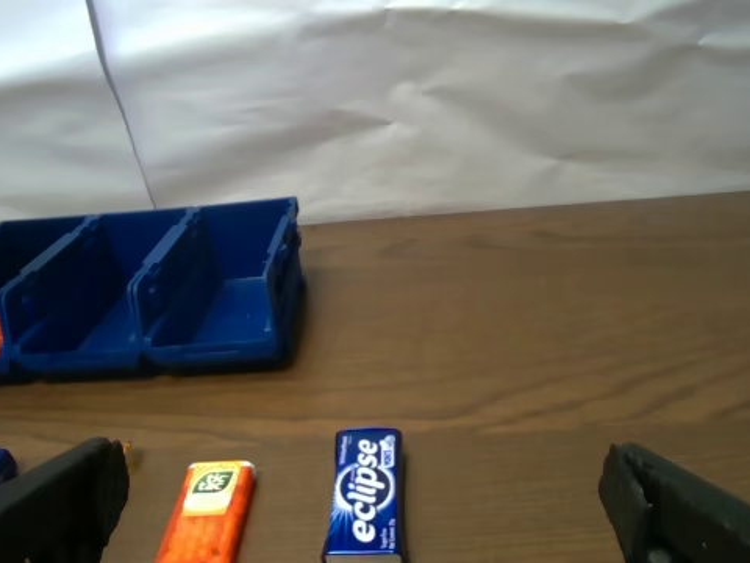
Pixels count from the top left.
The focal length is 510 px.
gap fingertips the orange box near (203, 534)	20.5 cm
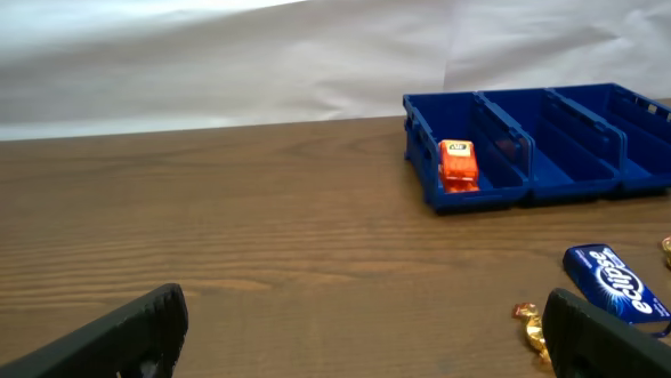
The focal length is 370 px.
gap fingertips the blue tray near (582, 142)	43.0 cm
